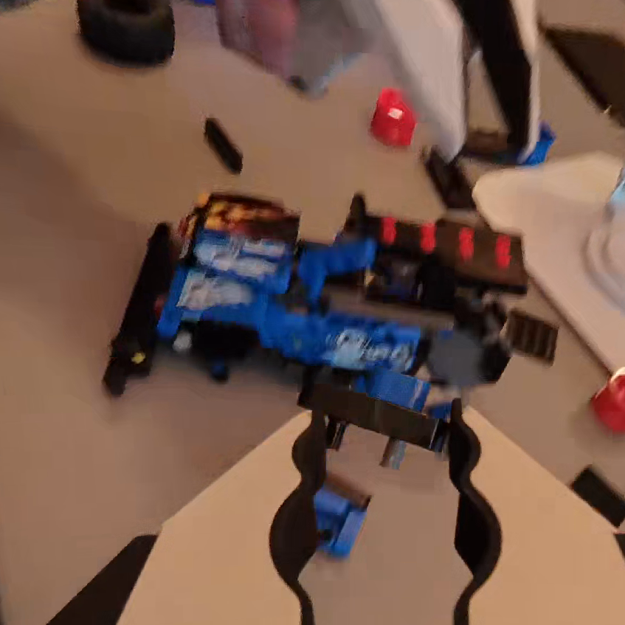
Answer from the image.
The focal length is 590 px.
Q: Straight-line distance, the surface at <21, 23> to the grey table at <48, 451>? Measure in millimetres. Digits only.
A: 302
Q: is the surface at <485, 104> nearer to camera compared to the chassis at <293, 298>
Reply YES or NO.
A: NO
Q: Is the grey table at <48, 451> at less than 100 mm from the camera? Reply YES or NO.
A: NO
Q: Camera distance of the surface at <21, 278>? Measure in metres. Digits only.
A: 0.314
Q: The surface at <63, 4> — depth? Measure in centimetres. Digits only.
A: 47.2
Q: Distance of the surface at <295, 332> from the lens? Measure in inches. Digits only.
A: 10.0
